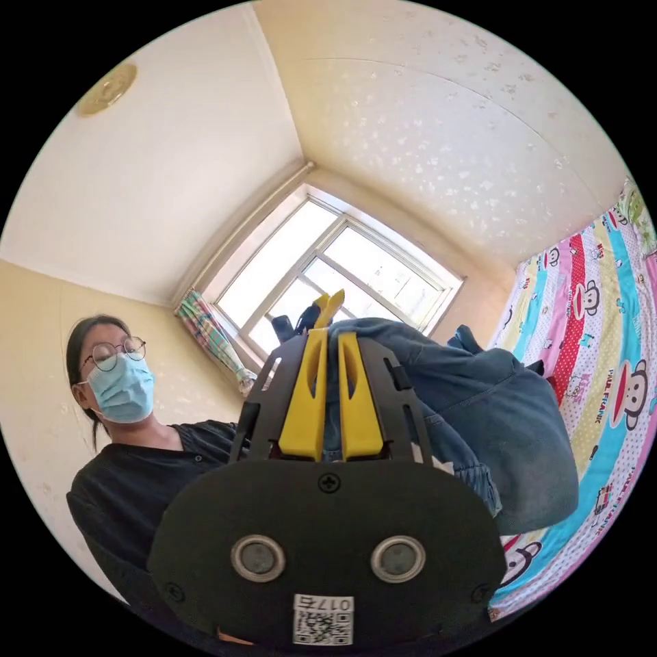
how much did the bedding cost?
there's no way to tell the price of the bedding from this photo.
How much farther than pixel (483, 295) is pixel (182, 316) from the camera in m? Return JSON.
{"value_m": 0.33}
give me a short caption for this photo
a gripper and some denim clothing in a sunlit bedroom, with a masked person looking on.
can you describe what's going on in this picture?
a person in glasses, a face mask and a dark top is in a bedroom, next to a black gripper with yellow fingers. some blue denim clothing is bunched up behind the gripper, and there's colorful striped bedding with cartoon monkeys off to the right. bright light comes in through a window at the back.
what is distance of pixel (329, 272) to the camera
I need it in m. Return JSON.
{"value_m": 1.67}
what is distance of pixel (429, 231) to the camera
I need it in m. Return JSON.
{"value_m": 1.35}
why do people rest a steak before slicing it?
resting lets the juices settle back into the meat, so less runs out when you cut it.
which is nearer, the point at (212, 335) or pixel (280, 267)
Return JSON.
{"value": "point at (212, 335)"}
